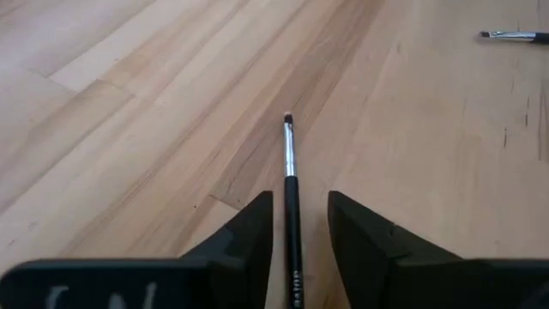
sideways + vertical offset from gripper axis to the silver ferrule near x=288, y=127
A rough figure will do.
left 0 inches and up 1 inch
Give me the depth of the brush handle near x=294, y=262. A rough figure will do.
about 4 inches
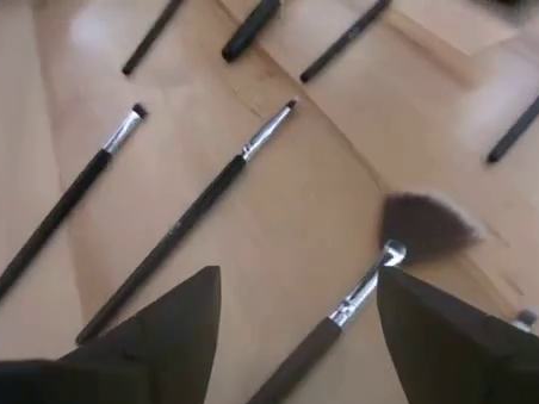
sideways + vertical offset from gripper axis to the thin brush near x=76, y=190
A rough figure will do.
left 4 inches and up 0 inches
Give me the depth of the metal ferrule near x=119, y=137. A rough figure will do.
about 8 inches
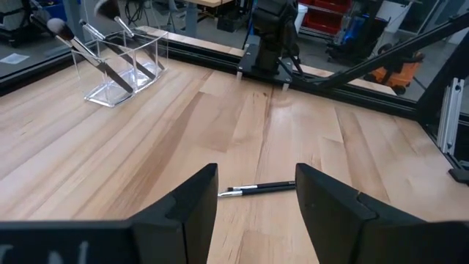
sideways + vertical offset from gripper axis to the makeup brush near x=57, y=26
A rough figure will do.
left 9 inches and up 3 inches
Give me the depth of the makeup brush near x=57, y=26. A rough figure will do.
about 12 inches
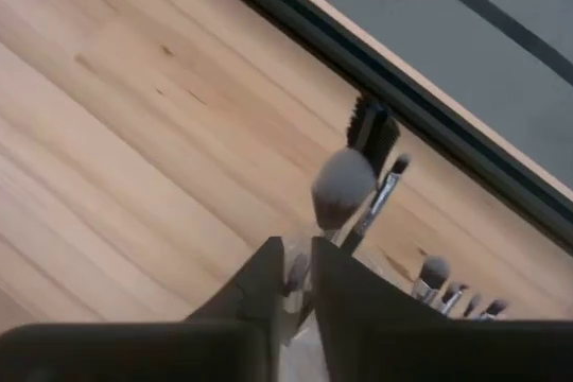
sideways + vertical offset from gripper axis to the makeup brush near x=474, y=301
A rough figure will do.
right 5 inches and down 4 inches
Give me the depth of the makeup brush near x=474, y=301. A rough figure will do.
about 9 inches
